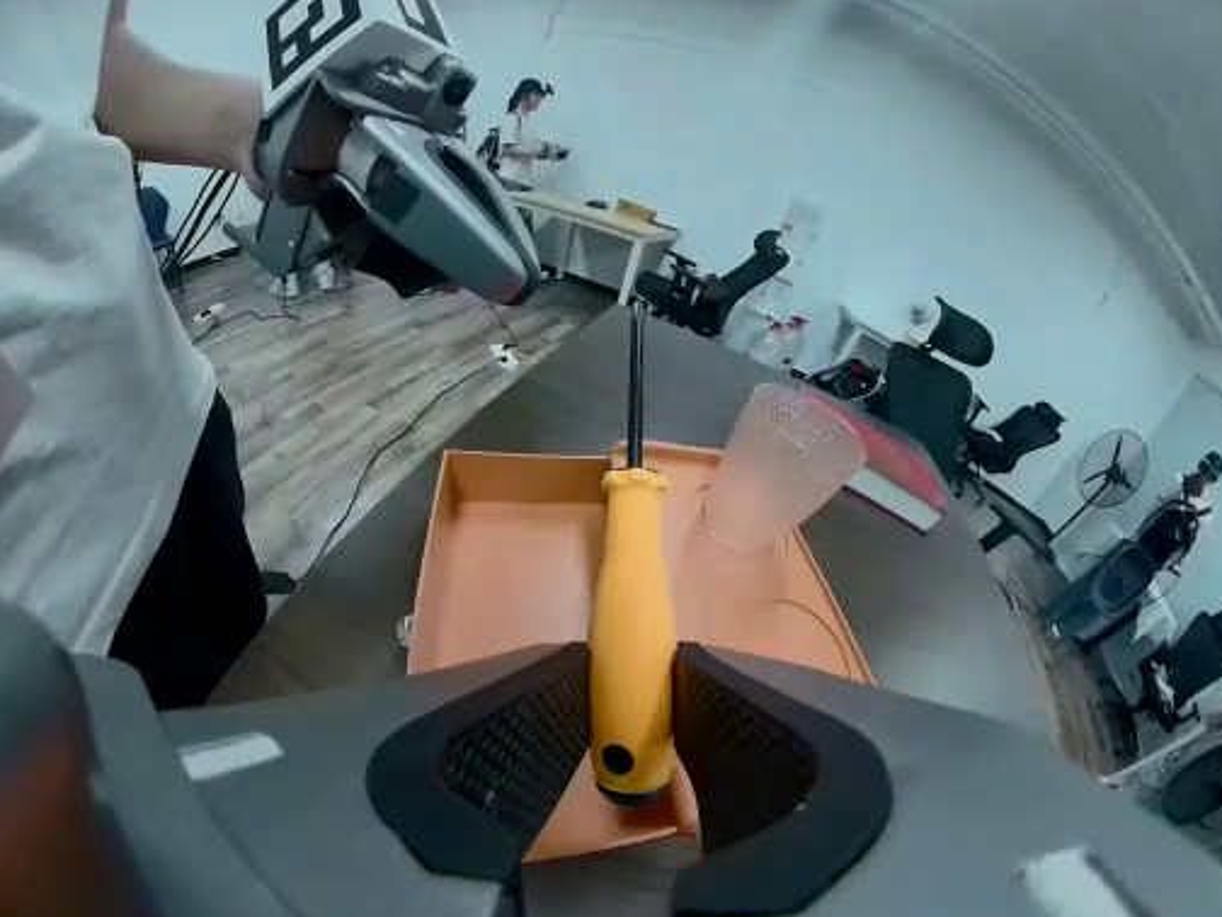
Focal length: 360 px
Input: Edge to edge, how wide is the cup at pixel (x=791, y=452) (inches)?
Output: 2.6
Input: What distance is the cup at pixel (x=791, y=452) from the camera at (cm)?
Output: 18.1
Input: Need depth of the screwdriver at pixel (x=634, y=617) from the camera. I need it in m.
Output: 0.101
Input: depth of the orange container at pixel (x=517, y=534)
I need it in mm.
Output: 273
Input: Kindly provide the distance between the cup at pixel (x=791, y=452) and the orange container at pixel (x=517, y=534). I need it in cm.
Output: 20.4
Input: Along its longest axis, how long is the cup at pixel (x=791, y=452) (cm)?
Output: 11.6
